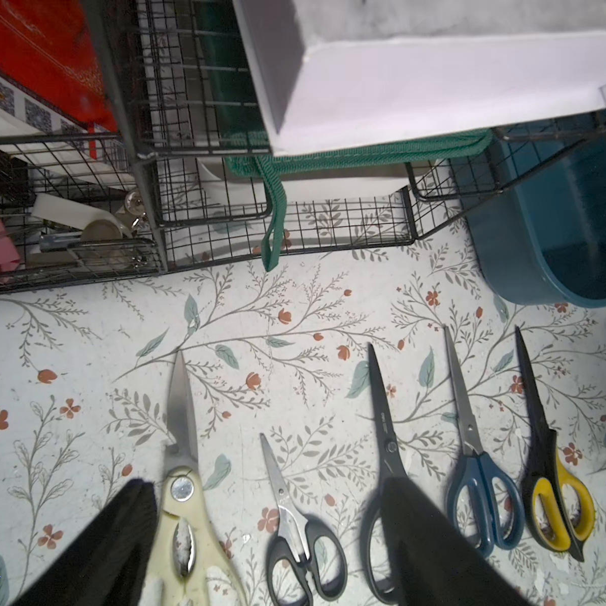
Looking at the image, how far left or right of the fingertips is the dark teal storage box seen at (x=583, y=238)? Roughly is fine. -> Right: 31 cm
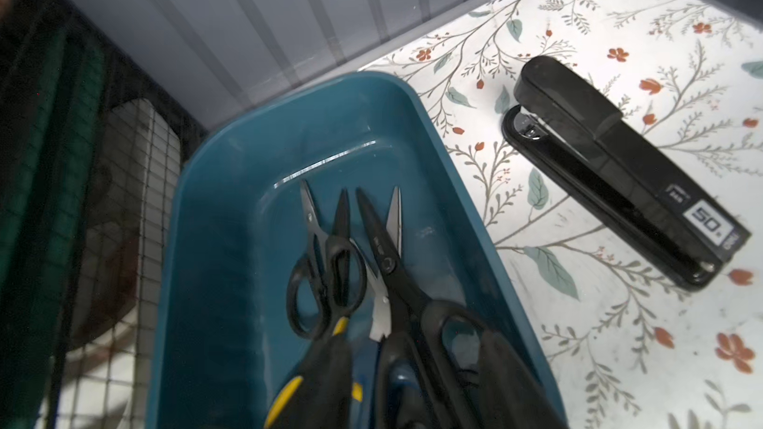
Looking at the image, how far left or right of the fingertips is the black stapler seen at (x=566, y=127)? Roughly is fine. -> Right: 8 cm
